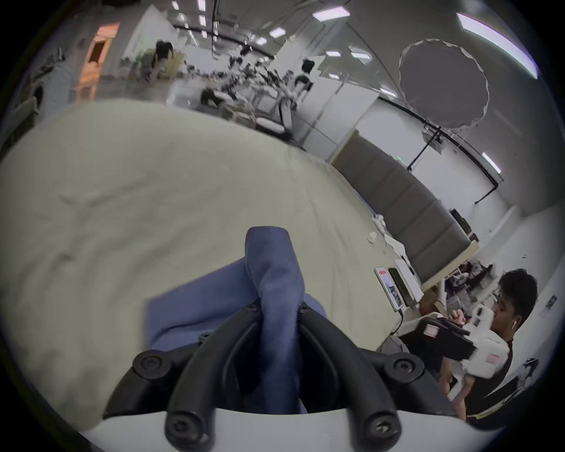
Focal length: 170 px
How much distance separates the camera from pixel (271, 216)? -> 372 millimetres
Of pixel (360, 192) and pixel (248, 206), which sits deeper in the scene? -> pixel (360, 192)
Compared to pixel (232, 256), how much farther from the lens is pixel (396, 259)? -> 395 millimetres
